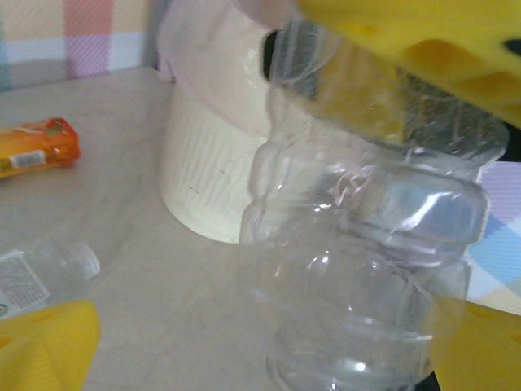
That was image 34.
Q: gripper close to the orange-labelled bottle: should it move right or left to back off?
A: Right
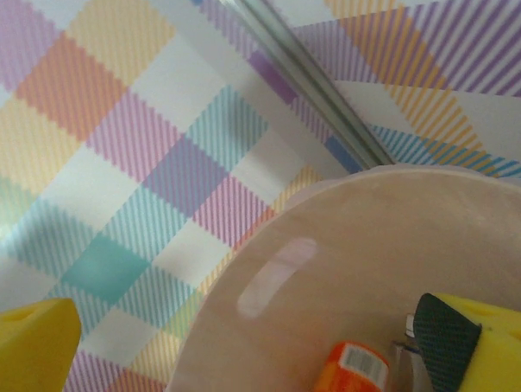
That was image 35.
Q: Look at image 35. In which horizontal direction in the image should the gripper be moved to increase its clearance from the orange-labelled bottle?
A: Left
